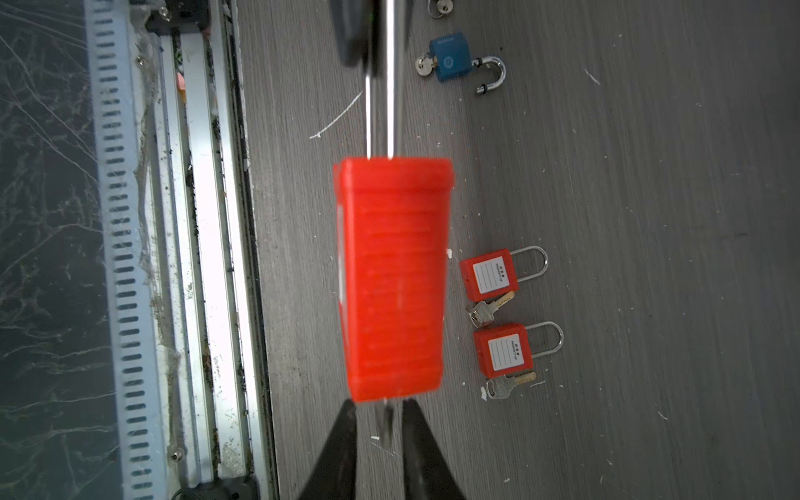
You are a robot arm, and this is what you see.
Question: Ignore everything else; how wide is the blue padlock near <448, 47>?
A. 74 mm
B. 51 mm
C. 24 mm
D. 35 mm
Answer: D. 35 mm

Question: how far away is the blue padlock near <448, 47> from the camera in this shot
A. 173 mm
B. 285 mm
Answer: B. 285 mm

